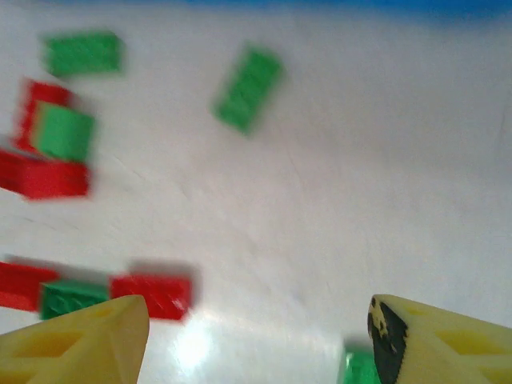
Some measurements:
Question: False or true: from the camera, it is false that the green lego at (248, 88) is left of the red lego at (156, 292)?
Answer: True.

Question: For a person facing the camera, which one is on their right, the green lego at (248, 88) or the red lego at (156, 292)?
Answer: The red lego.

Question: When a scanner sweeps this picture from top to bottom, does it reach the green lego at (248, 88) later than the red lego at (156, 292)?
Answer: No.

